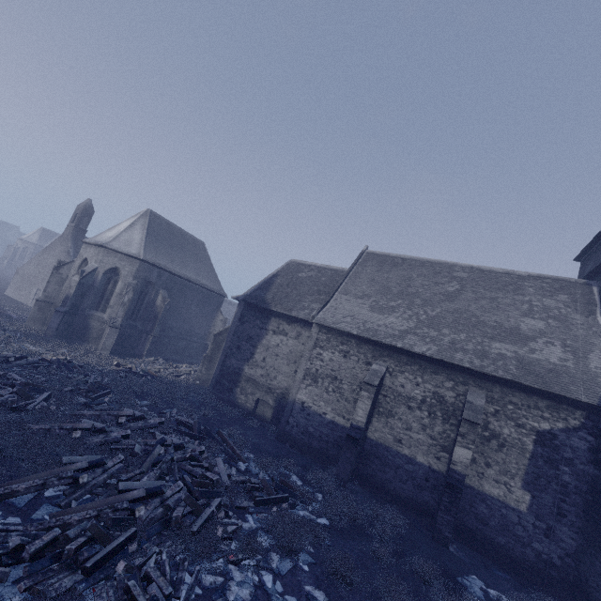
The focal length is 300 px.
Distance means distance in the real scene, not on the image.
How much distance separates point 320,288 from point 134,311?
49.7 ft

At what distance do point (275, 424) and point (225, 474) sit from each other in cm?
791

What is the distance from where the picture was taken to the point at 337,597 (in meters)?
7.25

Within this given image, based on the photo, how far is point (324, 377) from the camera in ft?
54.4

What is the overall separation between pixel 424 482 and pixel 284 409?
815 cm

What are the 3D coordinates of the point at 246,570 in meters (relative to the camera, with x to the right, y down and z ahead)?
(-1.25, 6.26, 6.96)

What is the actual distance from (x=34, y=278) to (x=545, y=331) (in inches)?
1782

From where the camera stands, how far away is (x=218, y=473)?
35.2 feet

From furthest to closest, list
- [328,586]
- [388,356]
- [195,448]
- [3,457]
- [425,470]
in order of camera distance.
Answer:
[388,356]
[425,470]
[195,448]
[3,457]
[328,586]

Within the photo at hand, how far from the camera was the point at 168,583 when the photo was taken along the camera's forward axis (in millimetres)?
5758

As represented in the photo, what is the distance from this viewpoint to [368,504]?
466 inches

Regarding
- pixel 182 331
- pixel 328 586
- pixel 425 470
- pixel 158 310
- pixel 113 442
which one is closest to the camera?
pixel 328 586

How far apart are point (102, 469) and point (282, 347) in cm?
1163

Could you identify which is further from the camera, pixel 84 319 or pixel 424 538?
pixel 84 319

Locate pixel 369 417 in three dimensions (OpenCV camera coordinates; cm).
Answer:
(335, 567, 1457)

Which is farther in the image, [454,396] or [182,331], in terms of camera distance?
[182,331]

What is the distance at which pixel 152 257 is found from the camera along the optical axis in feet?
80.0

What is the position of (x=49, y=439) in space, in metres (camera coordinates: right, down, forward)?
(-7.58, 4.21, 9.07)

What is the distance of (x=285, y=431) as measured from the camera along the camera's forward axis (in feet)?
54.9

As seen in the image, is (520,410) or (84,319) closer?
(520,410)

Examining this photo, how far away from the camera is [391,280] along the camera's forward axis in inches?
744

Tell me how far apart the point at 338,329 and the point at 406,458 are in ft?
22.6

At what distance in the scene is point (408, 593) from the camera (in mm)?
7684
